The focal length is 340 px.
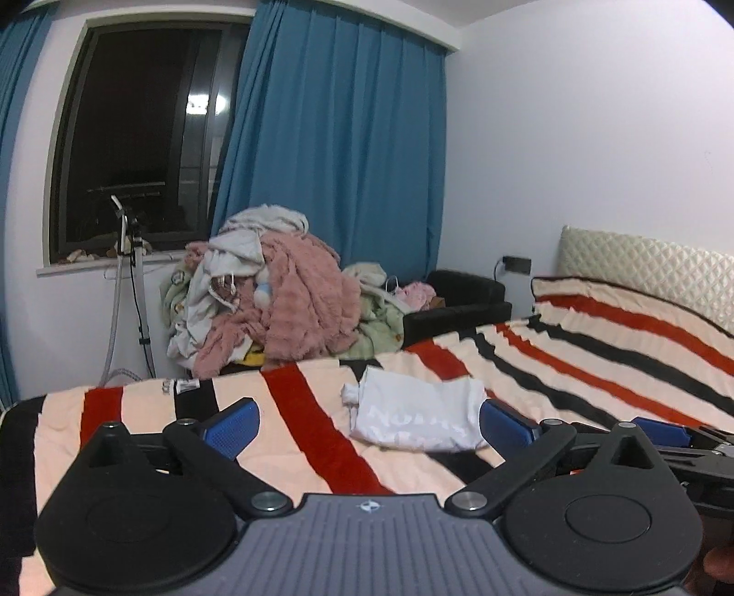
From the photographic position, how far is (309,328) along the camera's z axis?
128.6cm

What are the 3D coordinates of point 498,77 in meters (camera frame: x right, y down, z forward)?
(0.800, -1.473, 1.583)

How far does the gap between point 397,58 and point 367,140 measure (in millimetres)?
693

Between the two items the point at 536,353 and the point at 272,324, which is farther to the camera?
the point at 272,324

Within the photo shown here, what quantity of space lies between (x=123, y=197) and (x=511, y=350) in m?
1.988

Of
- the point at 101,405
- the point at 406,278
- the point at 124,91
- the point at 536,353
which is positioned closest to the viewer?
the point at 101,405

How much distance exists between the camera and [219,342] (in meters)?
1.249

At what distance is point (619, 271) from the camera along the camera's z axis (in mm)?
1127

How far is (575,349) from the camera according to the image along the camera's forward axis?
1012 mm

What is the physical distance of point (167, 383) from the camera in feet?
2.185

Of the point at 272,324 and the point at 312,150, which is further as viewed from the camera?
the point at 312,150

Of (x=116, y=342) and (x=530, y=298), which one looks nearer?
(x=116, y=342)

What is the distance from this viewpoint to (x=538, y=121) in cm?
143.5

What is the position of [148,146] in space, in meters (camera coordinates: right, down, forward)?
(-1.205, -0.941, 1.399)

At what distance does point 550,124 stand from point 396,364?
151.6cm

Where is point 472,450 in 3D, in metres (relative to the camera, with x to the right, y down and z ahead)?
(0.197, 0.250, 0.583)

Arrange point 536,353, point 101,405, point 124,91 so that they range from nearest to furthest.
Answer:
point 101,405 < point 536,353 < point 124,91

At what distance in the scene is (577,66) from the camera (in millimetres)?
1125

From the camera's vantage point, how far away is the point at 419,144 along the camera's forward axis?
6.690ft

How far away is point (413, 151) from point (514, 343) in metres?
1.528

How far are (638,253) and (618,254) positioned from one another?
3.88 inches

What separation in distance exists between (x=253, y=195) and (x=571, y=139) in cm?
166.1

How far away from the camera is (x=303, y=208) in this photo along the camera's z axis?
179.6cm
